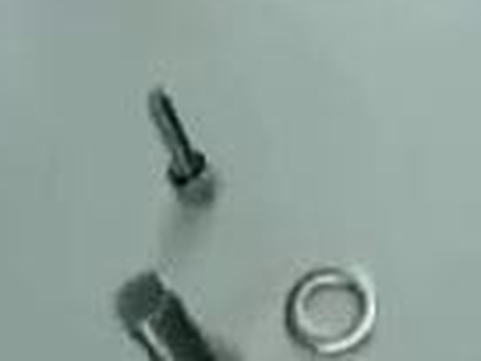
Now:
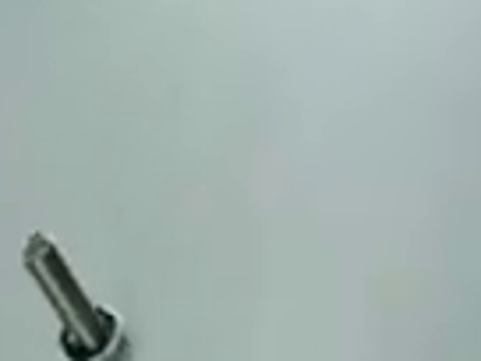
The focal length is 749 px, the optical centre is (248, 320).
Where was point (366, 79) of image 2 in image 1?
[404, 17]
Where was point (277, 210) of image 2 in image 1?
[329, 106]
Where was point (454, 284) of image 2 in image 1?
[454, 161]
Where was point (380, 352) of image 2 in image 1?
[395, 203]
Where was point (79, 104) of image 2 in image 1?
[186, 30]
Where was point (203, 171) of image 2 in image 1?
[276, 79]
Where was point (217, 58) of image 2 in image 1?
out of view
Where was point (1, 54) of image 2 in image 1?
out of view
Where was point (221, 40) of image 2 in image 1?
out of view
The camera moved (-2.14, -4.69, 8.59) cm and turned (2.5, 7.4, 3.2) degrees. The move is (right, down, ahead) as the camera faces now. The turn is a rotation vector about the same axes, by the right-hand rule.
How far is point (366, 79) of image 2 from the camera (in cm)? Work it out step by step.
Match in image 1: (404, 17)
Lens distortion: too large to triangulate
Estimated depth: about 27.9 cm
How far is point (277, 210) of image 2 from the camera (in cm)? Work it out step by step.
Match in image 1: (329, 106)
Lens distortion: too large to triangulate
Estimated depth: about 25.3 cm
